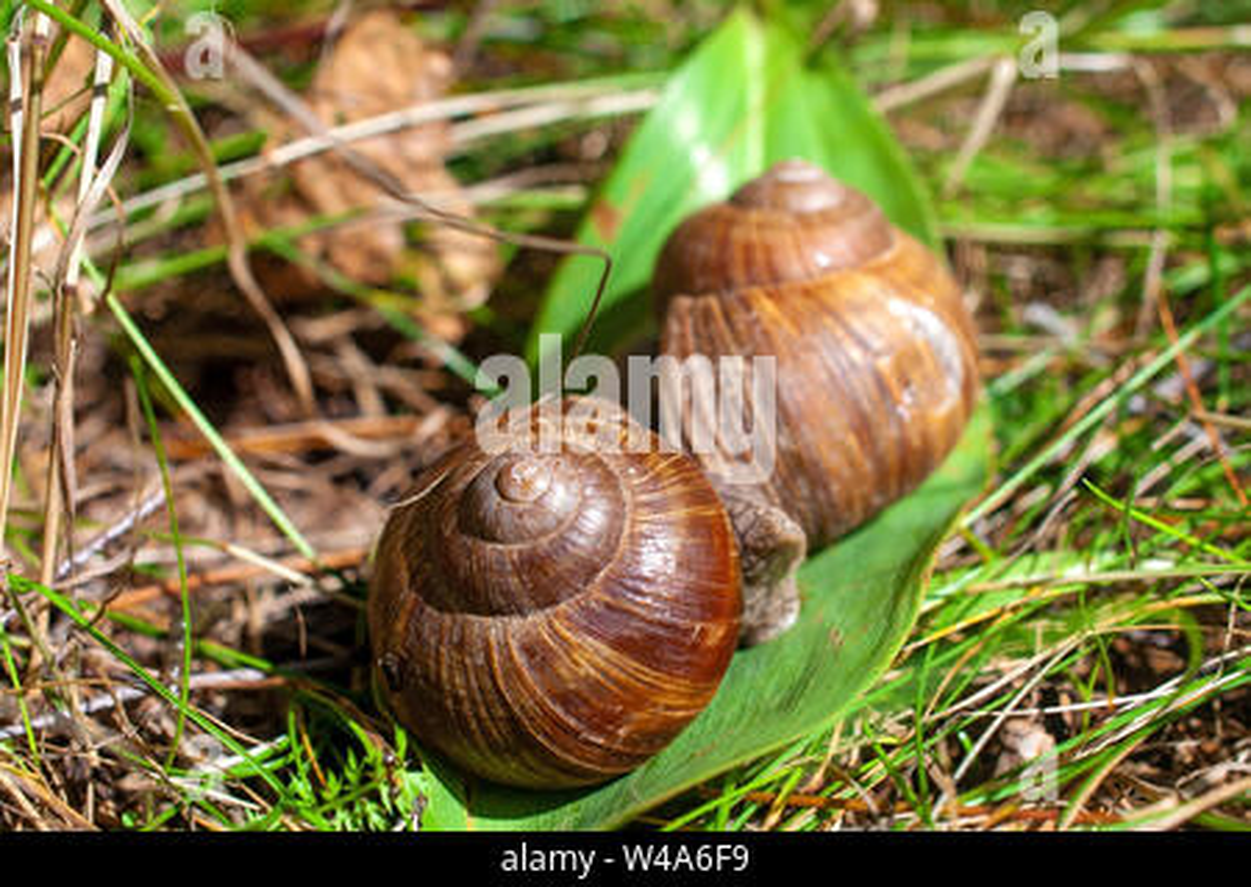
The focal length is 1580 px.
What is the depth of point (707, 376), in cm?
17.8
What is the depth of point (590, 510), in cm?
15.4
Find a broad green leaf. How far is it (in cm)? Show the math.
Position in the image: (763, 677)
Opposite edges: (429, 827), (985, 476)
Apparent size = sqrt((985 - 429)**2 + (827 - 476)**2) = 658 px
Physical size ~ 6.8 cm
Distance from the camera = focal length * physical size / apparent size = 1580 * 6.8 / 658 = 16.3 cm
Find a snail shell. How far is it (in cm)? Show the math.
Position in the image: (821, 346)
Opposite edges: (765, 173), (871, 513)
Apparent size = sqrt((871 - 765)**2 + (513 - 173)**2) = 356 px
Physical size ~ 4.0 cm
Distance from the camera = focal length * physical size / apparent size = 1580 * 4.0 / 356 = 17.8 cm
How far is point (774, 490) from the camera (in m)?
0.176
